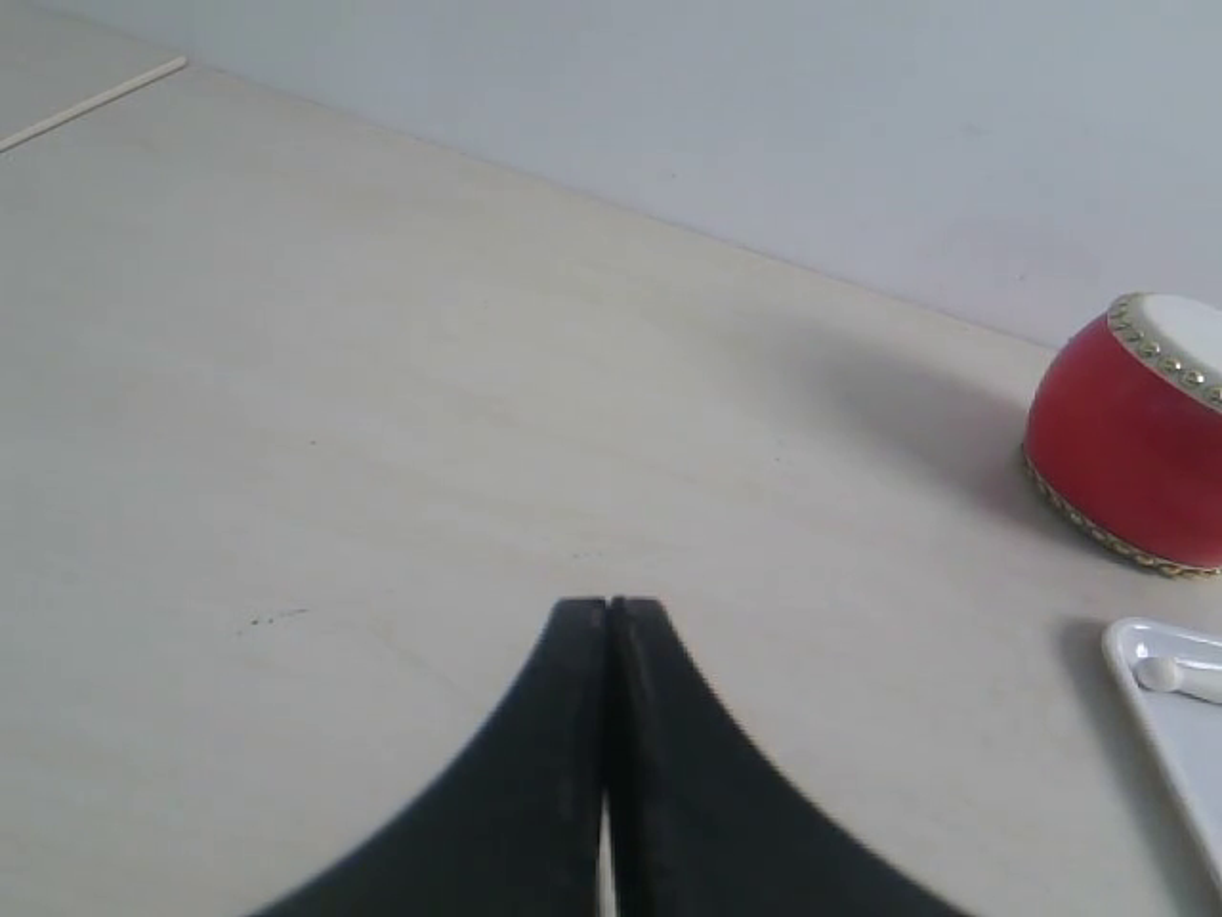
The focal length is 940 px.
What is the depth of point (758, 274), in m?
0.642
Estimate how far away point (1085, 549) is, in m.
0.486
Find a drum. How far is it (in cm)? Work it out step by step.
Location: (1121, 447)
Edges: (1122, 297), (1122, 554)
Apparent size = 554 − 297 = 257 px
True size ≈ 13.4 cm
Depth = focal length × true size / apparent size = 940 × 13.4 / 257 = 49.0 cm
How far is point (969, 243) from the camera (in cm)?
64.3
